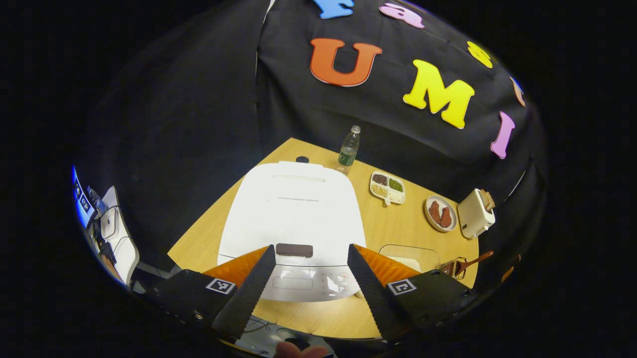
Could you estimate how far pixel x=431, y=103 is from the camera (centimetres)?
roughly 48.9 cm

Could you estimate how far pixel x=363, y=257 is from the camera (centimetres)?
roughly 11.9 cm

Could you estimate how far pixel x=377, y=92 is from the camera (centimetres)?
roughly 55.6 cm

Could you estimate how far pixel x=237, y=176 is from the camera (centimetres)?
roughly 86.1 cm

Could you estimate how far pixel x=379, y=109 is from the camera (centimetres)?
roughly 60.4 cm

Could you estimate how far pixel x=424, y=239 is from the camera (centimetres)?
roughly 39.8 cm

